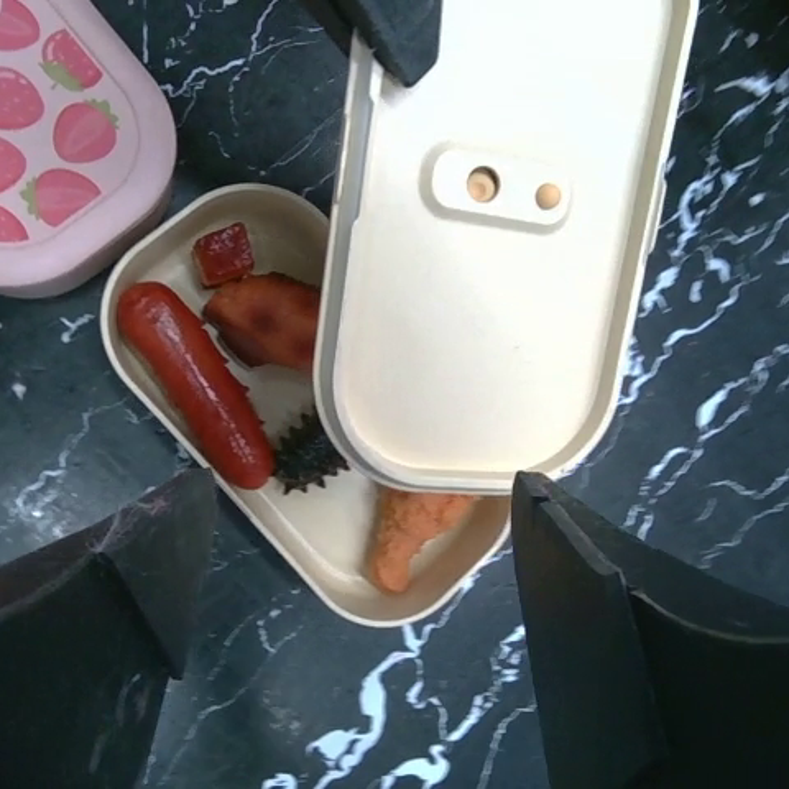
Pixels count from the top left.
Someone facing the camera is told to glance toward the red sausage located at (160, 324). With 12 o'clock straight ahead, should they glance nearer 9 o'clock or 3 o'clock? 3 o'clock
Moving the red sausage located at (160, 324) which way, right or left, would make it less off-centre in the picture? Right
